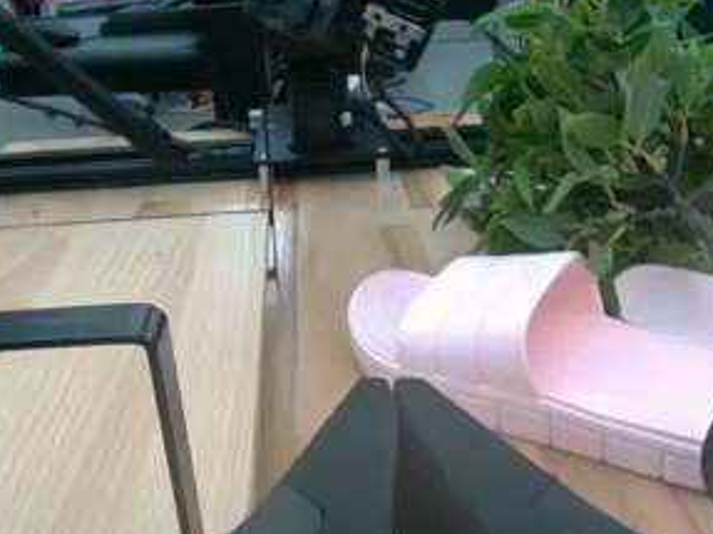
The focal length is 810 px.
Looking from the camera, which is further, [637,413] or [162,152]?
[162,152]

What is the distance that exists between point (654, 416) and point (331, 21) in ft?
1.022

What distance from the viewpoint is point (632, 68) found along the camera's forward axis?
0.434 meters

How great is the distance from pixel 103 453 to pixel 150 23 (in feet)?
3.147

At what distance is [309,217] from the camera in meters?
0.663

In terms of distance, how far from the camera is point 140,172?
0.761 m

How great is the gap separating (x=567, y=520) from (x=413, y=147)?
72.0 cm

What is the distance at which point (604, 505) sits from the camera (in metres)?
0.347

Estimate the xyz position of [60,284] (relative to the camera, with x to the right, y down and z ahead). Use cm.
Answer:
(-16.8, 1.0, 45.1)

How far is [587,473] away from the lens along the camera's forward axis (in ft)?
1.198

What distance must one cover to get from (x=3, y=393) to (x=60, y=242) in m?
0.172

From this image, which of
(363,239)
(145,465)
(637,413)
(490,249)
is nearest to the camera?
(145,465)

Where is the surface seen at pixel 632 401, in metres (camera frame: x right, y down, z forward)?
(0.124, 0.060, 0.370)

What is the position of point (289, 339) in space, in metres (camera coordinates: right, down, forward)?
(-0.041, 0.043, 0.484)

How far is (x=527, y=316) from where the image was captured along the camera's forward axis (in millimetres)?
377

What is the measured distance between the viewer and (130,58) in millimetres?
1082

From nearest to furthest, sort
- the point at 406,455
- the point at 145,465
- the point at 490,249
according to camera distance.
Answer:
the point at 406,455 → the point at 145,465 → the point at 490,249

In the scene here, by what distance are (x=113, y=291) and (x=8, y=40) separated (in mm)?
382

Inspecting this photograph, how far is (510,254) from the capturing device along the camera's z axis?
0.447m

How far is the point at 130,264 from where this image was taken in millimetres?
472

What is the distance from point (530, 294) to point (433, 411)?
0.311 m

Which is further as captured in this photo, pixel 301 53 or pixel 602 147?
pixel 301 53

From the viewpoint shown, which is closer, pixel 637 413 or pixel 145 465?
pixel 145 465
